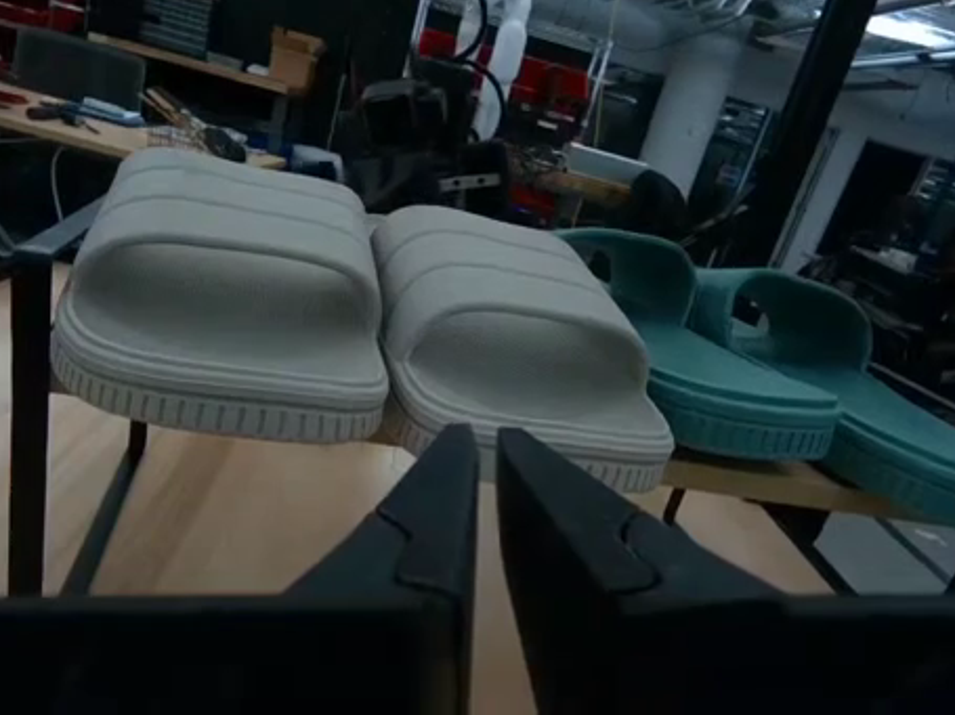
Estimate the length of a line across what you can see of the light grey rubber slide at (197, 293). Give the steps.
Physical span: about 9.6 cm
Opposite edges: (73, 266), (377, 332)
Apparent span = sqrt((377 - 73)^2 + (332 - 266)^2) = 311 px
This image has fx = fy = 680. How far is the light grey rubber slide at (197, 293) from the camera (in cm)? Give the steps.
Distance from the camera = focal length * physical span / apparent span = 680 * 9.6 / 311 = 21.0 cm
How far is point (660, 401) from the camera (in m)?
0.270
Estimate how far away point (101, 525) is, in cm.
36.5
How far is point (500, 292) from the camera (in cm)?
23.1
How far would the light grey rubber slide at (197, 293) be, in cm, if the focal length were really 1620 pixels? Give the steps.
Distance from the camera = focal length * physical span / apparent span = 1620 * 9.6 / 311 = 50.0 cm
